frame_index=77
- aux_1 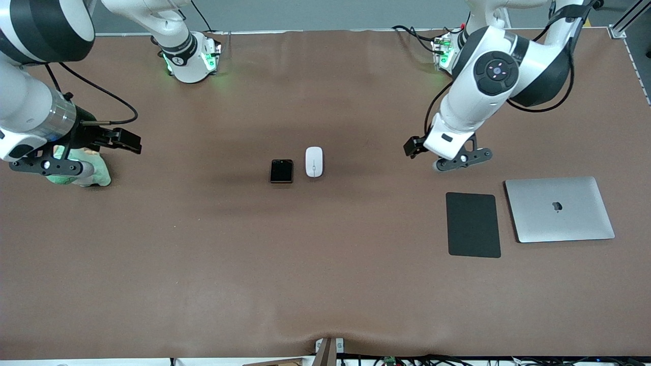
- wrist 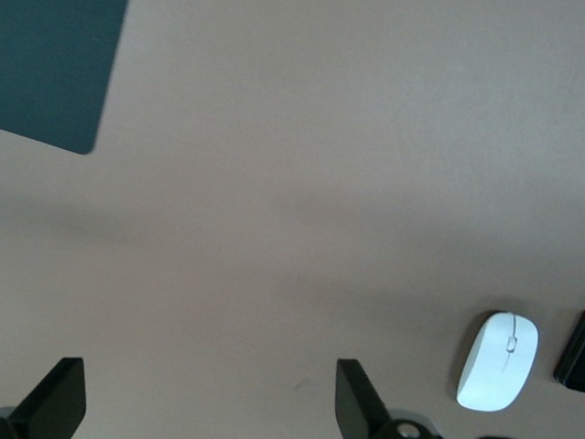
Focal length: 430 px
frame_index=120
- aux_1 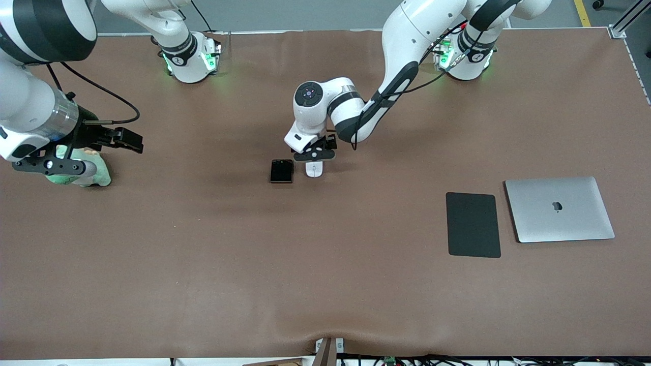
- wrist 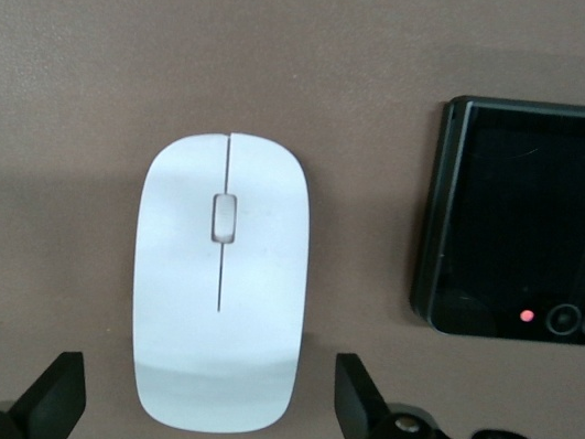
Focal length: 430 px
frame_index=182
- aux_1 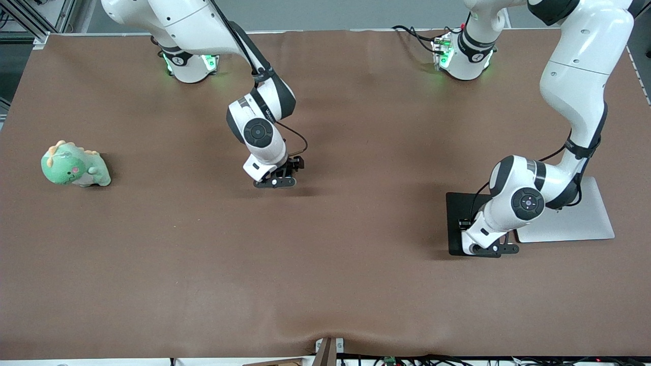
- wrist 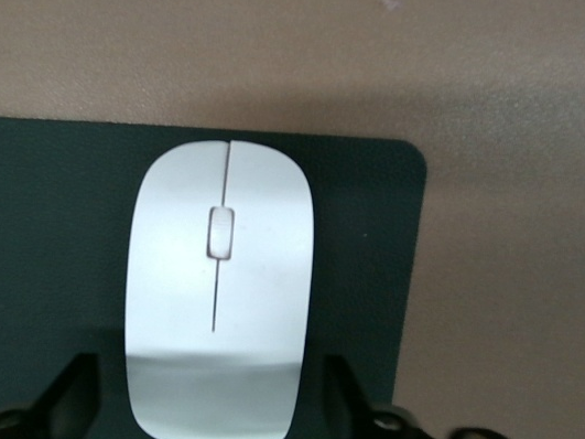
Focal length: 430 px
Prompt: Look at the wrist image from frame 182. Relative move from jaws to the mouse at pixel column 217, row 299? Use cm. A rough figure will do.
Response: 0 centimetres right, 4 centimetres up and 3 centimetres back, relative to the hand.

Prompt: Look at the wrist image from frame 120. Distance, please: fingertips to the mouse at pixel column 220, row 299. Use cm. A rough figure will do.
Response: The fingertips are 5 centimetres from the mouse at pixel column 220, row 299.

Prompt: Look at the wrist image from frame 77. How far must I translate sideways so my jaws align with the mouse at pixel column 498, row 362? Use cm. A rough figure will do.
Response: Roughly 27 centimetres right for the mouse at pixel column 498, row 362.

